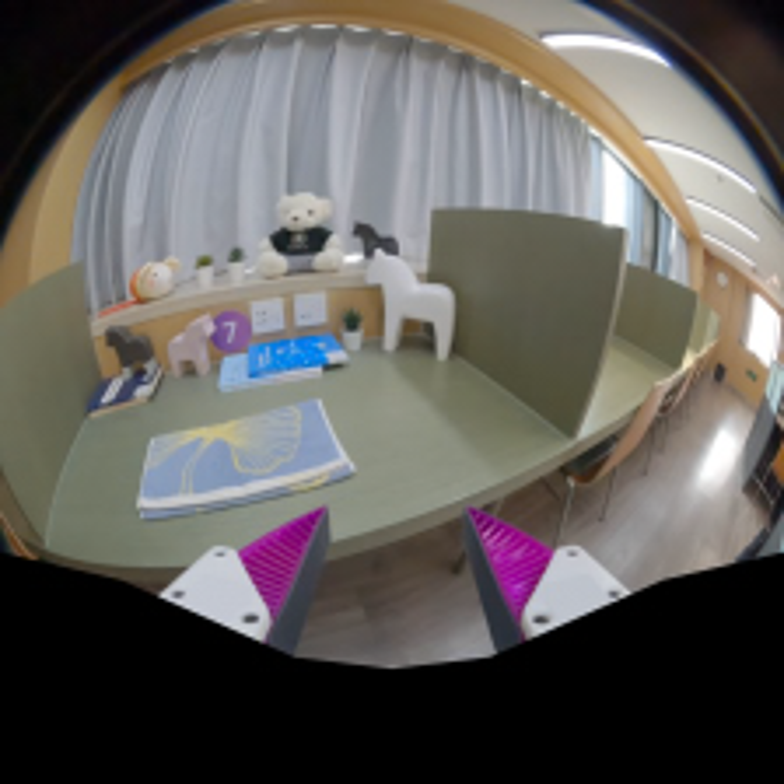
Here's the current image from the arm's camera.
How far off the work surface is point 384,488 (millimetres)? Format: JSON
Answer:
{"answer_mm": 0}
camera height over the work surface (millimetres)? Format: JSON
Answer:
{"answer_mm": 332}
